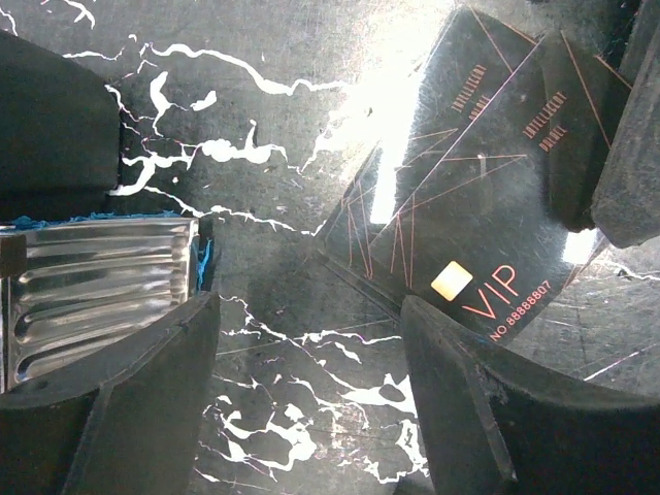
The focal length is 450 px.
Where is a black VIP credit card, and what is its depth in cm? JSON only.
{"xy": [475, 248], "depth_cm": 15.6}
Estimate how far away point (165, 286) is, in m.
0.17
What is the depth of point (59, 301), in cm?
13.1
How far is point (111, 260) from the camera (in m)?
0.14
